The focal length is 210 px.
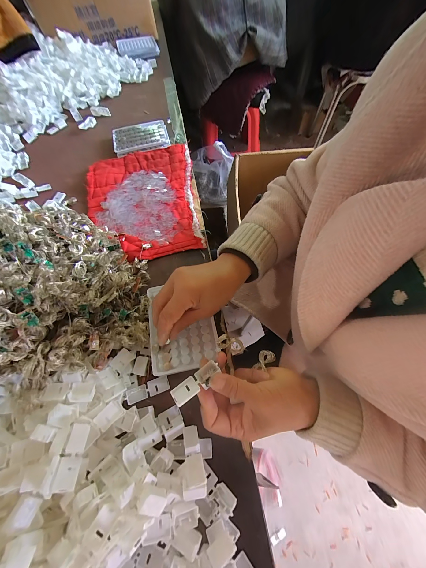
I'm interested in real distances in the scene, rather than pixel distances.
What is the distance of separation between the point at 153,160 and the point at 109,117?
26.8 cm

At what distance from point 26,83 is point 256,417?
94.0 cm

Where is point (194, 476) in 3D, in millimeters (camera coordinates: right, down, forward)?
(-20, 204, 225)

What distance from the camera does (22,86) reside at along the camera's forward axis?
56.8 centimetres

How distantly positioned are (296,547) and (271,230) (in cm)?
107.4

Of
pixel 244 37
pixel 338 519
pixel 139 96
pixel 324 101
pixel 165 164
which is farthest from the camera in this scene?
pixel 324 101

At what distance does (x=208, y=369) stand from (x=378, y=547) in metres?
1.06

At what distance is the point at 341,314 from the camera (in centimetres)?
21.1

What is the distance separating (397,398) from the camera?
17.9cm

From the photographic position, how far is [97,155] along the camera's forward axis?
535 mm

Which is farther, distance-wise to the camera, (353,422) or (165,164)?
(165,164)

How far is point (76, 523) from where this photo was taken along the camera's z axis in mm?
202

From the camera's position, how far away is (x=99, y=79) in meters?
0.65

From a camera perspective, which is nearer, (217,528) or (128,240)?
(217,528)

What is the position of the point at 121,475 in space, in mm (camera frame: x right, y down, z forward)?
(-96, 201, 224)

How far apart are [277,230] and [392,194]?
0.521ft

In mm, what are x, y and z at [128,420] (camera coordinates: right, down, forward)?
(-103, 168, 262)

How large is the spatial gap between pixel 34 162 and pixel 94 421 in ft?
2.03

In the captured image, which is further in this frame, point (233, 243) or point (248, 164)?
point (248, 164)

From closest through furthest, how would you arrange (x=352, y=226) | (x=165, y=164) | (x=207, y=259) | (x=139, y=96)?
1. (x=352, y=226)
2. (x=207, y=259)
3. (x=165, y=164)
4. (x=139, y=96)

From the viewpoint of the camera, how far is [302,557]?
71.0cm

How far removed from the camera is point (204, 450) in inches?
10.14

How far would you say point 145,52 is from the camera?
73.4cm
